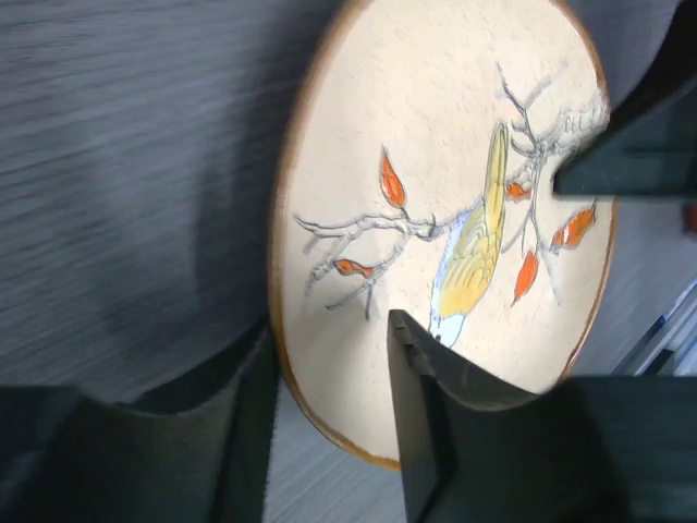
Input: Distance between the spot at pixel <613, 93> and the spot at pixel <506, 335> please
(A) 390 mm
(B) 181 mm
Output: (B) 181 mm
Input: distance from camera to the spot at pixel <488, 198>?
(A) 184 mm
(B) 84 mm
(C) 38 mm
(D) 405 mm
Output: (A) 184 mm
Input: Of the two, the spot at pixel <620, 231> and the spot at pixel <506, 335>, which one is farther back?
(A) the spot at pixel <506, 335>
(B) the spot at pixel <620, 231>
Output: (B) the spot at pixel <620, 231>
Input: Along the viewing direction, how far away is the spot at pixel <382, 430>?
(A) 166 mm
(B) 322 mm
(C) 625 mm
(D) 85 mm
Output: (A) 166 mm
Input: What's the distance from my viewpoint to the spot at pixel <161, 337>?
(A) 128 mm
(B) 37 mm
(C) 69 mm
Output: (A) 128 mm
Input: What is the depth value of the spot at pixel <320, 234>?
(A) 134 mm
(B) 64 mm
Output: (A) 134 mm
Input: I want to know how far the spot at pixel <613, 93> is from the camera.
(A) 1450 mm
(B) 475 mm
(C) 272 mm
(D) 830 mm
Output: (C) 272 mm
